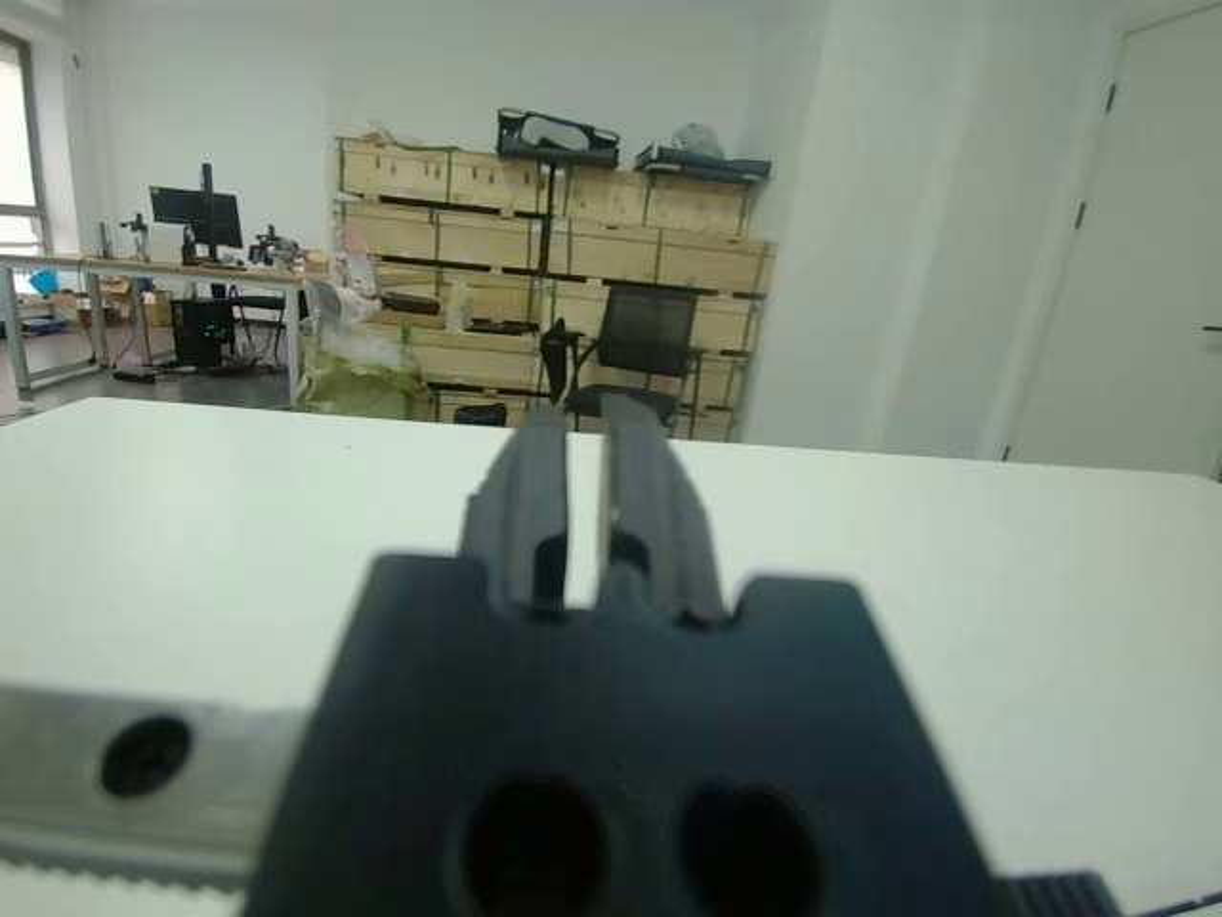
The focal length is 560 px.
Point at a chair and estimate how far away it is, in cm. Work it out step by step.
Position in the image: (638, 344)
Edges: (576, 354), (688, 365)
Apparent span = √((688 - 576)² + (365 - 354)²) = 113 px
Physical span ≈ 50.8 cm
Depth = focal length × physical span / apparent span = 560 × 50.8 / 113 = 251.8 cm
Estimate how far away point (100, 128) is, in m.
3.28
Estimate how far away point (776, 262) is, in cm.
250.4
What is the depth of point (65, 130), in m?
3.27
